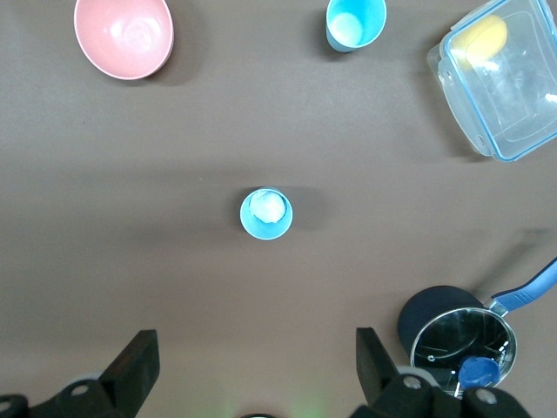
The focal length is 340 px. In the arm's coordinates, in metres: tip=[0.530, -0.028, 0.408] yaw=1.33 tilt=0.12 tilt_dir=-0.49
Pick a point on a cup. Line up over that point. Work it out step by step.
Cup: pixel (265, 211)
Where the gripper would land: (279, 188)
Error right in the picture ≈ -0.022 m
Error up in the picture ≈ -0.034 m
Picture right, in the arm's axes = (cos(yaw), sin(yaw)) = (cos(1.33), sin(1.33)) = (0.238, 0.971)
Picture up, in the arm's axes = (-sin(yaw), cos(yaw)) = (-0.971, 0.238)
Move = error right · picture right + error up · picture up = -0.022 · (0.238, 0.971) + (-0.034) · (-0.971, 0.238) = (0.028, -0.029) m
New position = tip + move = (0.530, -0.028) + (0.028, -0.029) = (0.558, -0.057) m
Distance to move = √(0.028² + (-0.029)²) = 0.040 m
Lined up before the move (within 0.02 m)? 0.040 ≥ 0.02, so no
